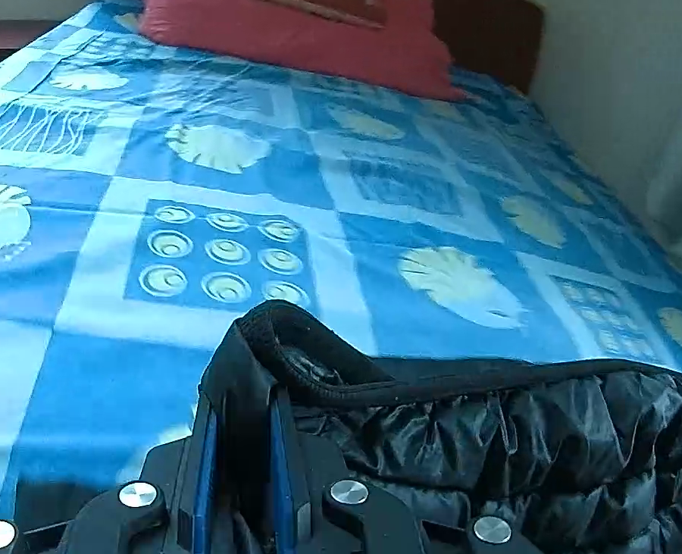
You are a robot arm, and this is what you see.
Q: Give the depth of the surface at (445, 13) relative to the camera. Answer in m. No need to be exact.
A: approx. 1.31 m
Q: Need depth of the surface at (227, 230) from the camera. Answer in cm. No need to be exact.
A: approx. 42 cm
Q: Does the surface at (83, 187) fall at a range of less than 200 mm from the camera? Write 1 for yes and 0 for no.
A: 0
